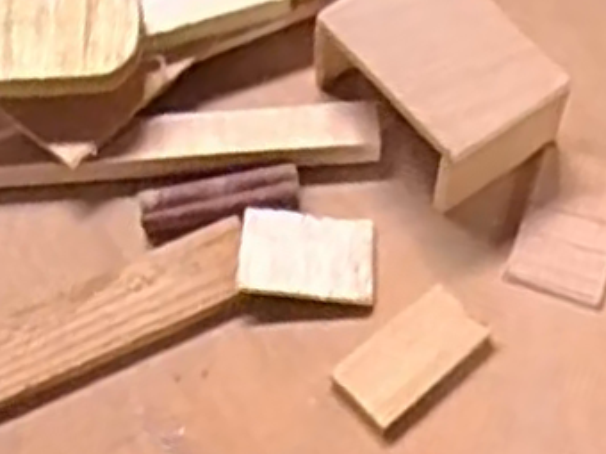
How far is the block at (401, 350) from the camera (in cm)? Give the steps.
Edges: (353, 407), (465, 307)
Physical span ≈ 8.5 cm
Span in pixels = sqrt((465 - 353)^2 + (407 - 307)^2) = 150 px
Focal length ≈ 1180 px
Distance = focal length * physical span / span in pixels = 1180 * 8.5 / 150 = 66.9 cm
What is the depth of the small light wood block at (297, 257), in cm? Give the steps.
Edges: (239, 249), (374, 264)
Physical span ≈ 8.1 cm
Span in pixels = sqrt((374 - 239)^2 + (264 - 249)^2) = 136 px
Distance = focal length * physical span / span in pixels = 1180 * 8.1 / 136 = 70.3 cm
